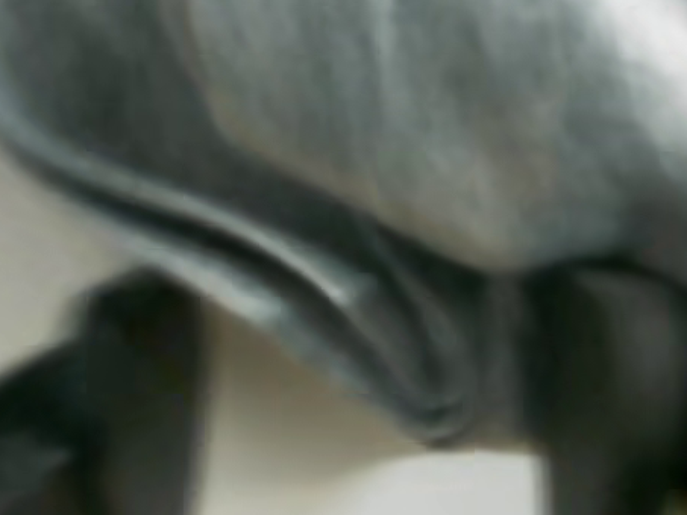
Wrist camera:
Seen from the camera, the point at (273,385) lies at a depth of 117 millimetres.
The distance between the lens and the point at (520,18) is 92 millimetres.
From the lens, the point at (70,135) is about 98 millimetres away.
The distance between the lens and the point at (285,241) is 100 millimetres.
Going straight from the point at (301,127) to the point at (520,18) covers 27 millimetres.
